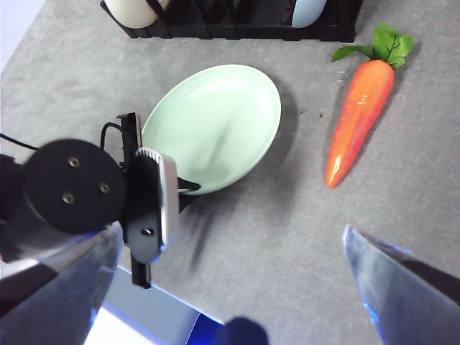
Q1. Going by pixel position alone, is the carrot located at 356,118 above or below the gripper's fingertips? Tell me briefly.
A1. In the photo, the carrot located at 356,118 is above the gripper's fingertips.

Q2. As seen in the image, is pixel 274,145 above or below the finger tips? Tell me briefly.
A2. Pixel 274,145 appears above the finger tips in the image.

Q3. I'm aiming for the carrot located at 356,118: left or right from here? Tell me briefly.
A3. Right for the carrot located at 356,118.

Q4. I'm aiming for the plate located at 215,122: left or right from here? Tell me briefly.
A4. Left for the plate located at 215,122.

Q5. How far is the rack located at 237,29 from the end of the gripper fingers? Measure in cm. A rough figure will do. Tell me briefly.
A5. Approximately 40 cm.

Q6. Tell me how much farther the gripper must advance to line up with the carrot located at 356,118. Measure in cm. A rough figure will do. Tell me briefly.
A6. Around 21 cm forward.

